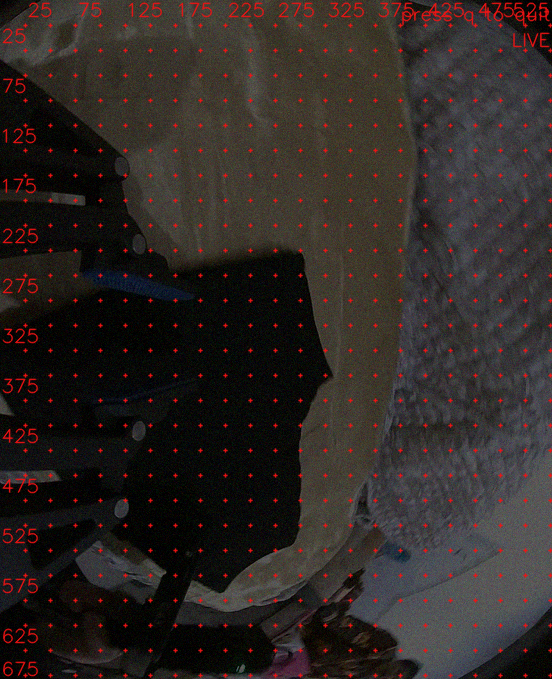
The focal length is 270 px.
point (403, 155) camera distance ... 9.9 in
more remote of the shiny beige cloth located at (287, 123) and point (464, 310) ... point (464, 310)
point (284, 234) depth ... 6.9 in
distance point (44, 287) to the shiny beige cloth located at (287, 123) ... 7.2 in
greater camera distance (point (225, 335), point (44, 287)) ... point (225, 335)
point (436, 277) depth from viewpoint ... 14.2 in
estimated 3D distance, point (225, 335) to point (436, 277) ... 14.3 in
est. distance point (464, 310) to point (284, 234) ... 13.1 in
